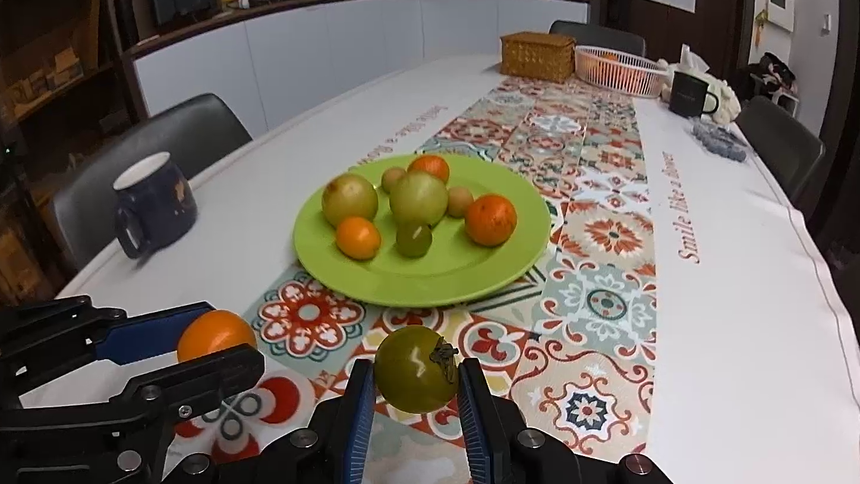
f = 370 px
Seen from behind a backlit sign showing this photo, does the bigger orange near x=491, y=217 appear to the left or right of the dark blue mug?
left

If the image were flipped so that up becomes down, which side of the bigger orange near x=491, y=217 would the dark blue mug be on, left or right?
left

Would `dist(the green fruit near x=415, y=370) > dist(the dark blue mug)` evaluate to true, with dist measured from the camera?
no

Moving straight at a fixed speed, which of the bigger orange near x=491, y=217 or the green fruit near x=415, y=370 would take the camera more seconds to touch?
the bigger orange

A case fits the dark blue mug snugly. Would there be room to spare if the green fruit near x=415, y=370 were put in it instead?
yes

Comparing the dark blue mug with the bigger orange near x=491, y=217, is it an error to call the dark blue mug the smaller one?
yes

